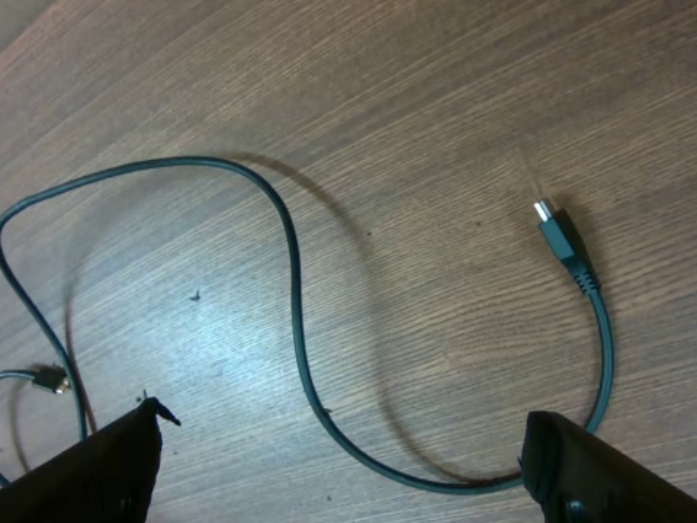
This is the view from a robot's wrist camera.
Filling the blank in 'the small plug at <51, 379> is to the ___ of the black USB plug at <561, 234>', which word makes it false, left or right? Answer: right
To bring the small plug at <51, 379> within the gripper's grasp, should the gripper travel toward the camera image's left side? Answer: yes
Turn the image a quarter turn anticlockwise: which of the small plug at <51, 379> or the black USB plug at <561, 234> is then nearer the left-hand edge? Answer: the black USB plug
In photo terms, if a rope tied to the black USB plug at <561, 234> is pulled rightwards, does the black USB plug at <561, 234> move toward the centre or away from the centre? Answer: away from the centre
